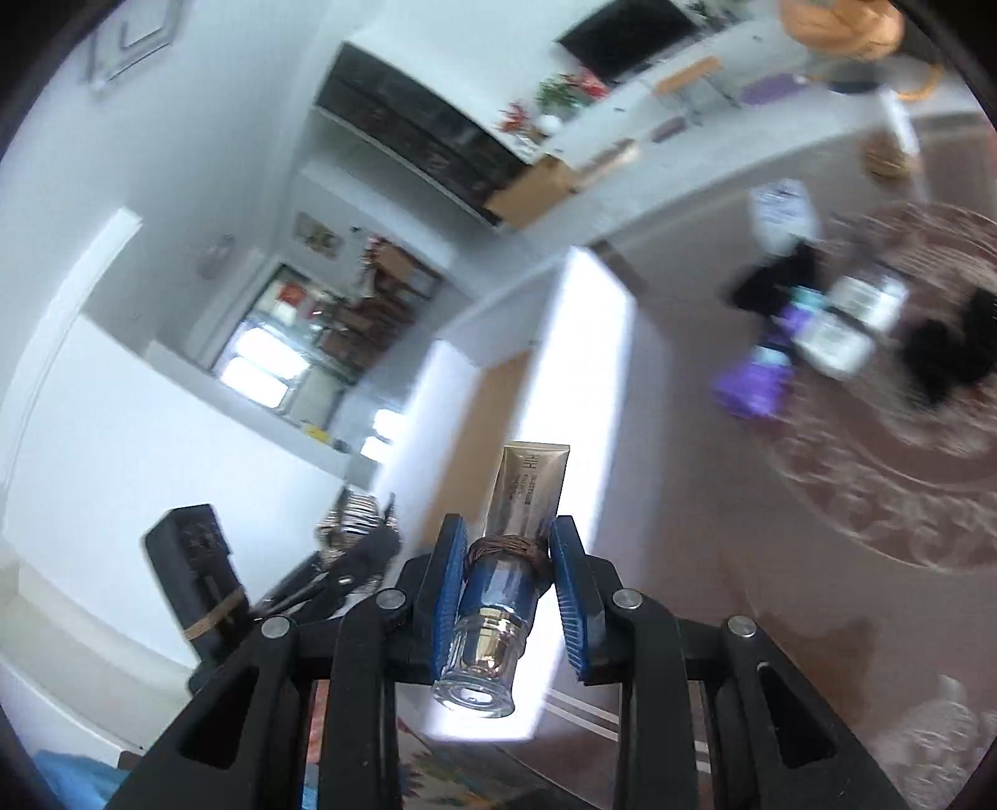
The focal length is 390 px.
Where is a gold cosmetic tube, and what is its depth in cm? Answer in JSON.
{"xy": [527, 493], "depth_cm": 12.5}
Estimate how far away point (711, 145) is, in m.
1.37
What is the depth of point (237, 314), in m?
3.91
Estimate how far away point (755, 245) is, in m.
0.30
